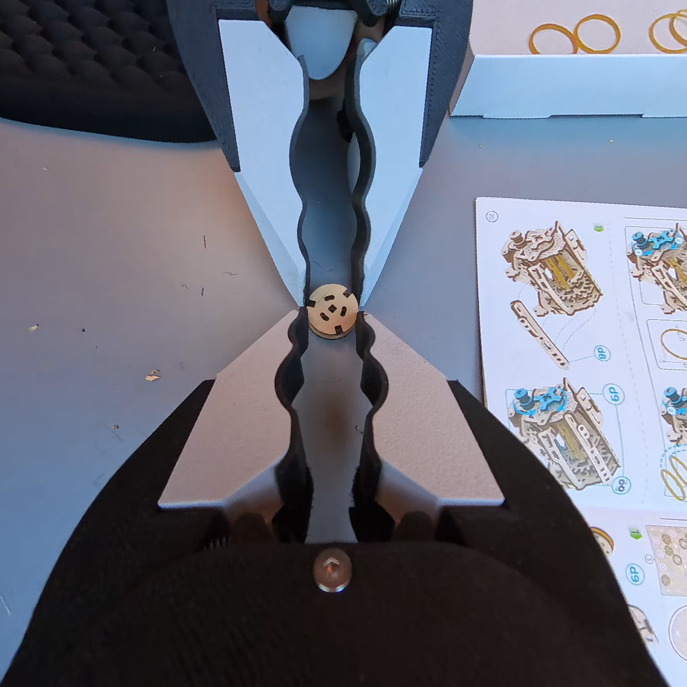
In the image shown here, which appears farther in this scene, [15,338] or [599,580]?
[15,338]

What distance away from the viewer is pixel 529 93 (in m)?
0.172

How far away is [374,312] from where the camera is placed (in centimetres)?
16.5

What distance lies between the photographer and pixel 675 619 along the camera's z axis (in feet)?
0.456

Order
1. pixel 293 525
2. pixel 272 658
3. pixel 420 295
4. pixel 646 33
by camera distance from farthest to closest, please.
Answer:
pixel 646 33, pixel 420 295, pixel 293 525, pixel 272 658

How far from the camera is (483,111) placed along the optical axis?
182 mm

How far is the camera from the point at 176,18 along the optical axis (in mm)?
95

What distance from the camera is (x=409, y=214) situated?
17.5cm

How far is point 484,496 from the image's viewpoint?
65 millimetres

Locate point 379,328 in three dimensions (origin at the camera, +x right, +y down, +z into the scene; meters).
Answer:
(0.013, -0.005, 0.120)

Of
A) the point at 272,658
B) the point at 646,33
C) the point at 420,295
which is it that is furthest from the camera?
the point at 646,33

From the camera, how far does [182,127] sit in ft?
0.561

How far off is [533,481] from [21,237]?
0.244 m

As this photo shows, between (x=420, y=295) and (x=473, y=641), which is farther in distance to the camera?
(x=420, y=295)

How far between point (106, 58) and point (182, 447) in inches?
8.26

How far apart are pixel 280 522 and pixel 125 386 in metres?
0.098

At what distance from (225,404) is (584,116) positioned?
24.5 cm

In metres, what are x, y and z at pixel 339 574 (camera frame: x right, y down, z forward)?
(-0.001, 0.037, 0.052)

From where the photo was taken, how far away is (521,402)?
0.508 ft

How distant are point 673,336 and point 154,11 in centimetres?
31.7

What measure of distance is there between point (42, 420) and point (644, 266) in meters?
0.310

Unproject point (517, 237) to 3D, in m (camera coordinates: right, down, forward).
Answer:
(0.092, -0.056, 0.174)

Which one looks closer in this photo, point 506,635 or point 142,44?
point 506,635
